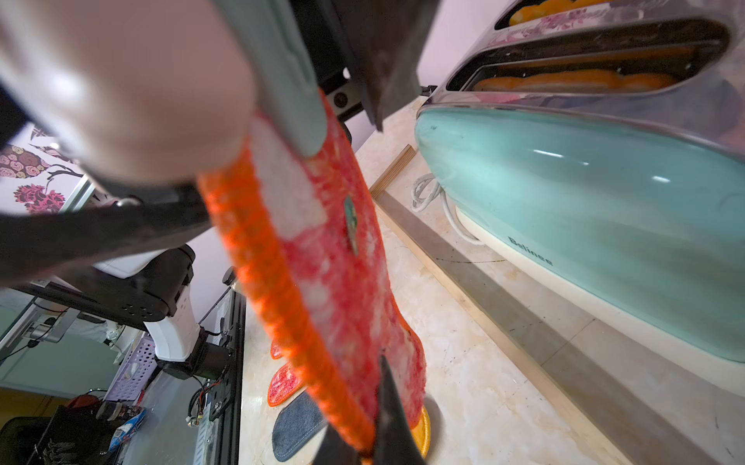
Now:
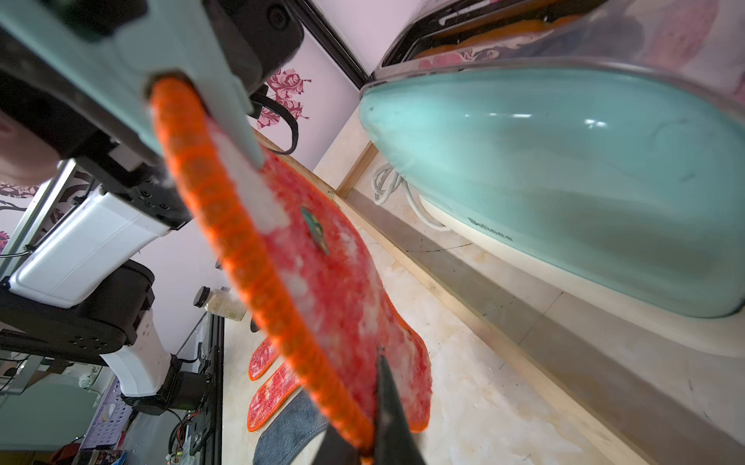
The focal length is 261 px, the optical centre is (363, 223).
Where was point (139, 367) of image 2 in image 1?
[174, 335]
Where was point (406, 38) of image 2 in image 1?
[469, 64]
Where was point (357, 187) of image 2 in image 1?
[389, 190]
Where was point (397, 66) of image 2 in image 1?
[460, 94]
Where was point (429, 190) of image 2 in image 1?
[471, 205]
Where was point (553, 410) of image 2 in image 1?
[575, 427]
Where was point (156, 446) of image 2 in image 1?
[175, 407]
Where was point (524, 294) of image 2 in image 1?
[554, 315]
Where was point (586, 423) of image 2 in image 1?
[607, 444]
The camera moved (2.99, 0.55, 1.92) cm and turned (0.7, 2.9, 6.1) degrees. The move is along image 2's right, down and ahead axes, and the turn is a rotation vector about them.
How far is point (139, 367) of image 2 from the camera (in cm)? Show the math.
Same point in image 1: (174, 335)
Lens distortion: small, but non-square pixels can throw off triangulation
Depth ≈ 39.9 cm
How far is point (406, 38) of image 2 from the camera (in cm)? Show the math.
Same point in image 1: (469, 64)
Lens distortion: small, but non-square pixels can throw off triangulation
Depth ≈ 20.9 cm
